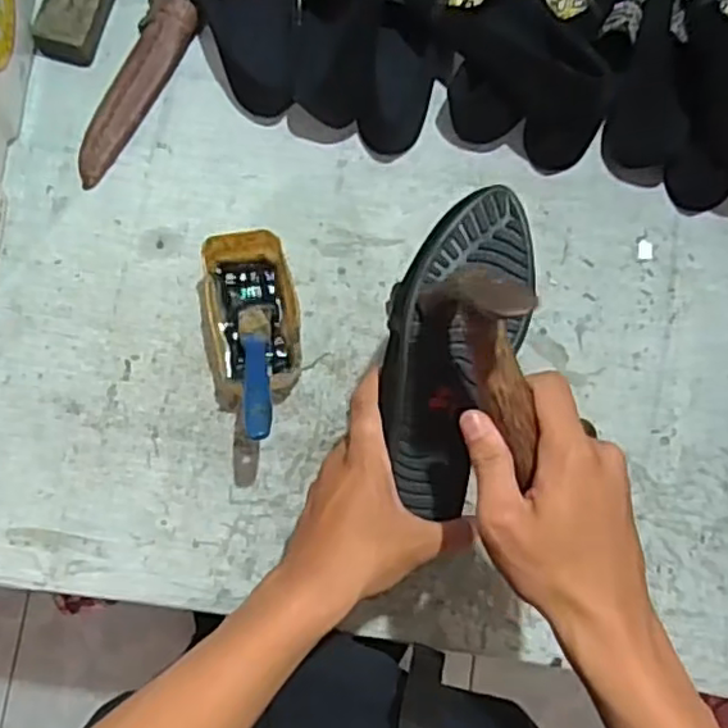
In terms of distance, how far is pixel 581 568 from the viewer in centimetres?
37.6

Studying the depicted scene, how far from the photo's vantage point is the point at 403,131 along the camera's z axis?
699 mm

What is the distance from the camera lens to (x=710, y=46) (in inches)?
26.18

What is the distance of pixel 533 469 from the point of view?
0.401m

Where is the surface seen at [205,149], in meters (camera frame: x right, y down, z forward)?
(-0.147, -0.199, 0.684)

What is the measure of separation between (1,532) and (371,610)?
0.313m

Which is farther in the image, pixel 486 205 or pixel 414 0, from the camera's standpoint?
pixel 414 0

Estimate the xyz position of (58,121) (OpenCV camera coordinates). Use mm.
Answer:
(-283, -225, 671)

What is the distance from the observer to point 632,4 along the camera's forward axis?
27.34 inches

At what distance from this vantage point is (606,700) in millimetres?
365

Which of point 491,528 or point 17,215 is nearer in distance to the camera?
point 491,528

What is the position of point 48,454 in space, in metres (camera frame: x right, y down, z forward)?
(-0.269, 0.077, 0.613)

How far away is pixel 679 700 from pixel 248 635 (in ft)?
0.701

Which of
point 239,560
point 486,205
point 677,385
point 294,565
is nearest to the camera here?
point 294,565

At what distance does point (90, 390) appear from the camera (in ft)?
2.071

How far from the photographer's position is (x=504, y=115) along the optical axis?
2.237 feet

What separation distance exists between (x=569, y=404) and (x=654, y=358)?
1.065ft

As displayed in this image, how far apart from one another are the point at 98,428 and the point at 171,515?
9.9 centimetres

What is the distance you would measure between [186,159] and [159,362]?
0.629 feet

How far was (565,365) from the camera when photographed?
2.235 ft

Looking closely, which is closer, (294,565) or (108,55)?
(294,565)

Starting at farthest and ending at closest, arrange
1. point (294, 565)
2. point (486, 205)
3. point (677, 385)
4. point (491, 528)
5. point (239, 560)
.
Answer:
point (677, 385) > point (239, 560) > point (486, 205) > point (294, 565) > point (491, 528)

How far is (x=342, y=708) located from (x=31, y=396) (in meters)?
0.378
